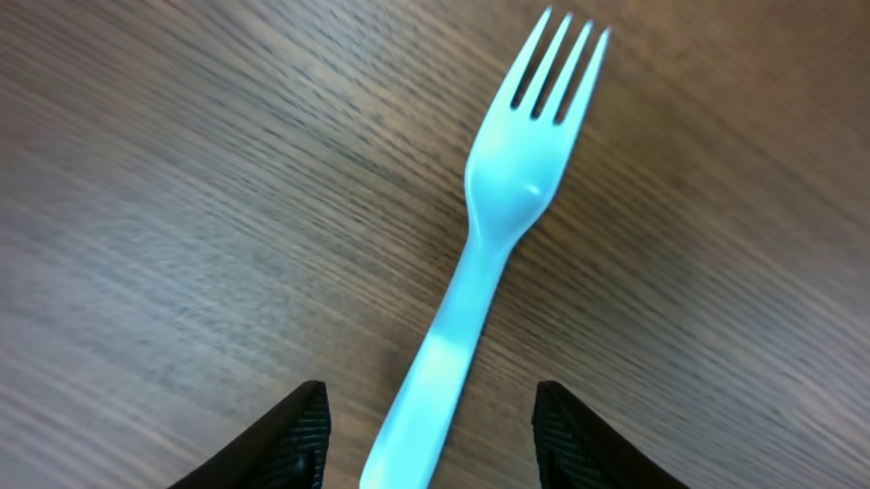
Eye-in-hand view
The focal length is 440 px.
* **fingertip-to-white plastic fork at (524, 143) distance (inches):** 2.8
